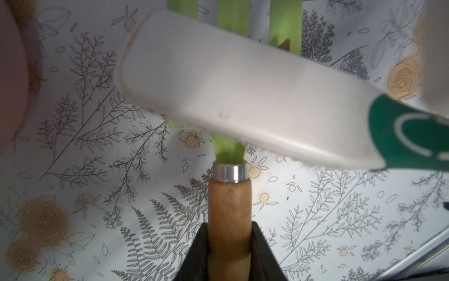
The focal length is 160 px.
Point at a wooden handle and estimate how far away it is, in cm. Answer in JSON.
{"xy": [229, 196], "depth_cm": 7.4}
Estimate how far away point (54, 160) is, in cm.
13.4
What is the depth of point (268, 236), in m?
0.15
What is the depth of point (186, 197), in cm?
14.1
